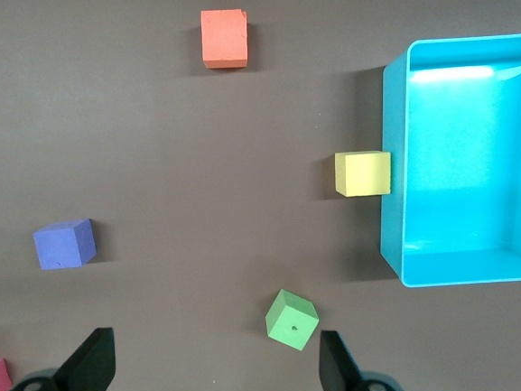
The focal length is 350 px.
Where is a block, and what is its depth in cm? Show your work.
Location: (292, 318)
Edges: (281, 341), (302, 297)
Apparent span = √((302 − 281)² + (341 − 297)²) = 49 px
Real span ≈ 7.8 cm
Distance from the camera = focal length × real span / apparent span = 350 × 7.8 / 49 = 55.7 cm
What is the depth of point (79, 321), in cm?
60.2
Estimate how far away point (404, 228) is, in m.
0.471
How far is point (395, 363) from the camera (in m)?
0.620
